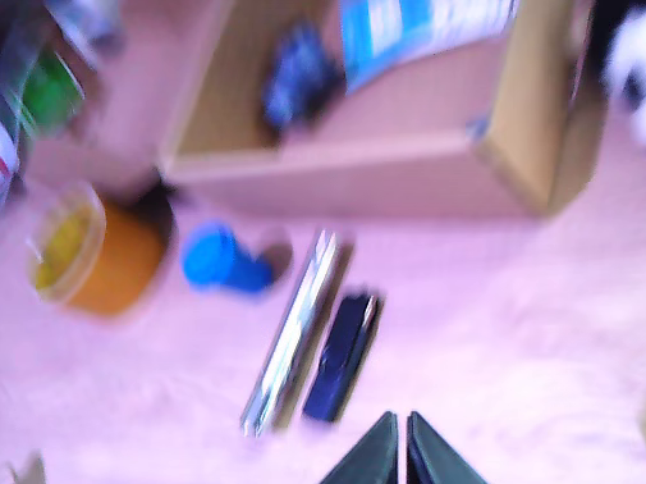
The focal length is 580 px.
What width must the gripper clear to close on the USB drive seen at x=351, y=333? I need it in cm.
around 2.0 centimeters

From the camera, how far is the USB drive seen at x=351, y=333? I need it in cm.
around 28.7 centimeters

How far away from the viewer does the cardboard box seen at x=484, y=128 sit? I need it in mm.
around 203 millimeters

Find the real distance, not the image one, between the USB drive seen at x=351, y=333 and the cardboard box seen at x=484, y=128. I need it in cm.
around 12.5 centimeters

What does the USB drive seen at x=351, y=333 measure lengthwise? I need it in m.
around 0.066 meters

